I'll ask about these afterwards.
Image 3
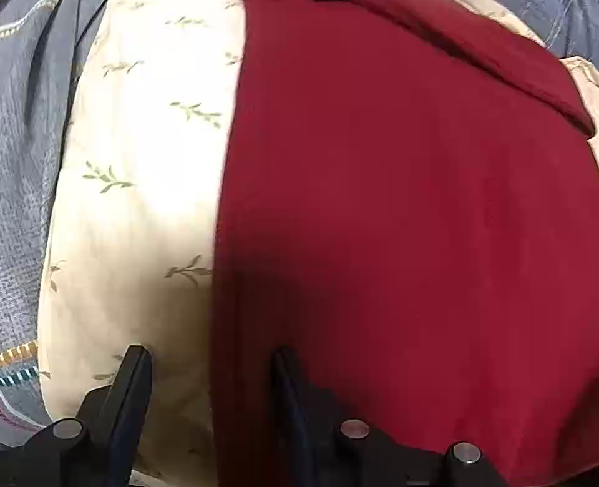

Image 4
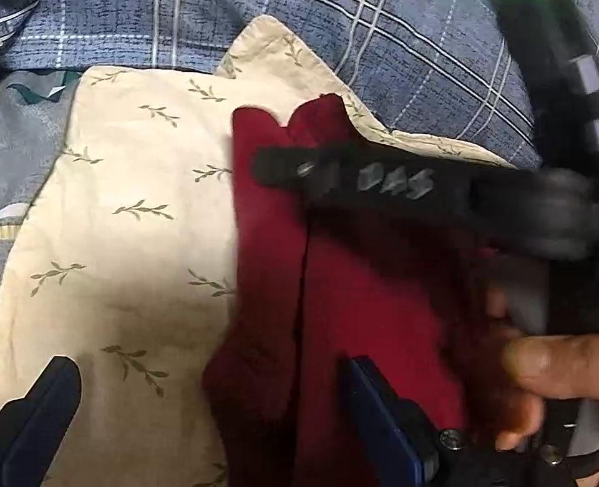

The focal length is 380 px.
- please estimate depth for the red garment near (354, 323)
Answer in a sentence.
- It's roughly 14 cm from the lens.
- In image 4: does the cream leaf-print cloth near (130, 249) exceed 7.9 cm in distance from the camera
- Yes
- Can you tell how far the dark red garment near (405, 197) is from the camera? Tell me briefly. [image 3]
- Looks like 17 cm.
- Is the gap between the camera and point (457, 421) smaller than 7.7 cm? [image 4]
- No
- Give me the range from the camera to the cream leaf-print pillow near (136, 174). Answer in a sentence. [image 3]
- I'd estimate 14 cm.
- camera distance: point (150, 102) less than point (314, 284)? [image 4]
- No
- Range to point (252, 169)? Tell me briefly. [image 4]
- Somewhere near 17 cm.
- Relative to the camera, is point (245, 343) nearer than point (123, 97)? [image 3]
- Yes
